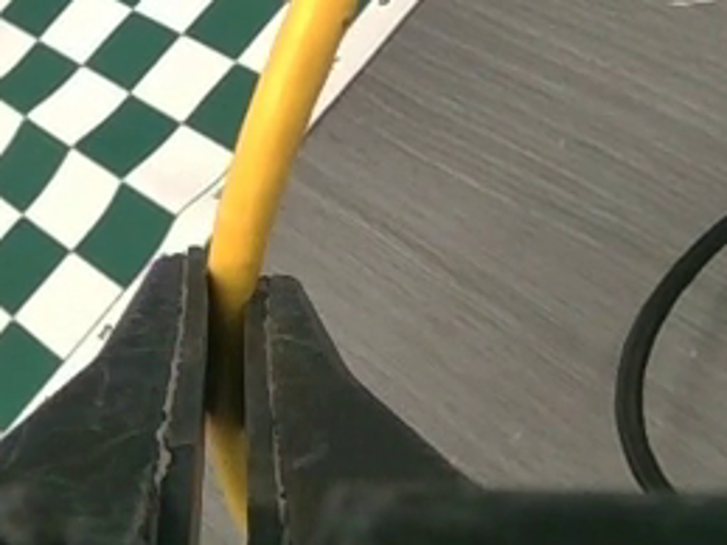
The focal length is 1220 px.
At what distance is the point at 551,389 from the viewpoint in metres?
0.415

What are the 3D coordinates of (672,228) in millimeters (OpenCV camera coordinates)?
(105, -16, 429)

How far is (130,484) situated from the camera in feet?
0.271

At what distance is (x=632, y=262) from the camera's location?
427 mm

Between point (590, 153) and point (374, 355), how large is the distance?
10.9 cm

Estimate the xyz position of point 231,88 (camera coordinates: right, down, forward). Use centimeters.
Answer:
(-5.8, -8.1, 52.4)

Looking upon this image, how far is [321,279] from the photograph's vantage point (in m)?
0.465

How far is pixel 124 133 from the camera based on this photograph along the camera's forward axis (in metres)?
0.531

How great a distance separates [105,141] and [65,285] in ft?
0.234

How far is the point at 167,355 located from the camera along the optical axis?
111 mm

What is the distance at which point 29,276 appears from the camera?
51.0cm

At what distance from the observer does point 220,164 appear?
0.505 metres

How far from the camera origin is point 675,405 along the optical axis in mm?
400

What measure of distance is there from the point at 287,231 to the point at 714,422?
0.573 feet

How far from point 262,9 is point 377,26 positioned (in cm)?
6.0

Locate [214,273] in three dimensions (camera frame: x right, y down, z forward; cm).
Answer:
(-1.7, 0.0, 13.3)

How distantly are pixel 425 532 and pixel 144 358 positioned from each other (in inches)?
3.06
